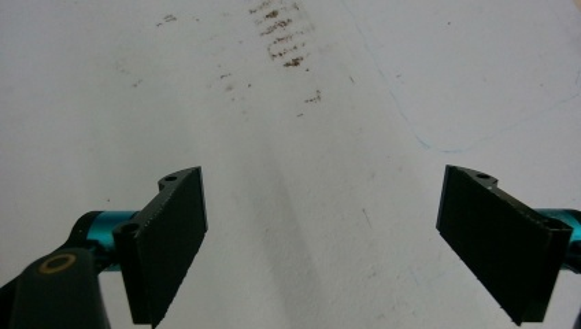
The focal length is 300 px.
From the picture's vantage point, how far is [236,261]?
0.663 ft

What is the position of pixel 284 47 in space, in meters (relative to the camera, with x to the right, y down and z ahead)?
(-0.004, -0.094, 0.236)

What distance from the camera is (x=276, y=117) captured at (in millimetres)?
224

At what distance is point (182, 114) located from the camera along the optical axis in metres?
0.219

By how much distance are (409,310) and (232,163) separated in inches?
6.33

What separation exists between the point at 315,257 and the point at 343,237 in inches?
0.93

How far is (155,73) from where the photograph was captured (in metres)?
0.223

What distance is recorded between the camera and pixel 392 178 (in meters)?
0.223

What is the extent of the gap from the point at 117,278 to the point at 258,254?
93 millimetres

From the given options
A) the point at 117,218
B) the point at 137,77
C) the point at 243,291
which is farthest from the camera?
the point at 137,77

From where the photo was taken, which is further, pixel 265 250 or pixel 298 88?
pixel 298 88

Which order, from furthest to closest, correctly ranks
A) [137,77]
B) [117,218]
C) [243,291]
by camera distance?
1. [137,77]
2. [243,291]
3. [117,218]

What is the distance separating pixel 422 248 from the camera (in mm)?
214

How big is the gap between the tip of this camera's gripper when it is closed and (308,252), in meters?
0.108

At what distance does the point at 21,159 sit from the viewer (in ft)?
0.666

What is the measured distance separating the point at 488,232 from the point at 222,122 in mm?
180

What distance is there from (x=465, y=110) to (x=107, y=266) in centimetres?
26.0

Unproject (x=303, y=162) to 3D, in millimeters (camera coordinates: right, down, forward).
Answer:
(10, -2, 219)

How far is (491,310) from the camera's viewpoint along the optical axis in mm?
210

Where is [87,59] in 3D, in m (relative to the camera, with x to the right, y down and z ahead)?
(-0.151, -0.079, 0.221)

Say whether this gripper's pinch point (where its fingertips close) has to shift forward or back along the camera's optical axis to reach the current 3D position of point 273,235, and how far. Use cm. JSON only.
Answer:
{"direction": "forward", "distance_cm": 9.5}

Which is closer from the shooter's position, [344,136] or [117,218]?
[117,218]

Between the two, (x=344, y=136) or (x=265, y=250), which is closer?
(x=265, y=250)

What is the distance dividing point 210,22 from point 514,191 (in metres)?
0.272

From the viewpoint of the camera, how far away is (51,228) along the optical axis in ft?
0.644

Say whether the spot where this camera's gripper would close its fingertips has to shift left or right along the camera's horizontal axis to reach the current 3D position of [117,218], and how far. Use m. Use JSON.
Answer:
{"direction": "left", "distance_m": 0.052}

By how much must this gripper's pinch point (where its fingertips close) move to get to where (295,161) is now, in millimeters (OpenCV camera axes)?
(-5, -11, 107)
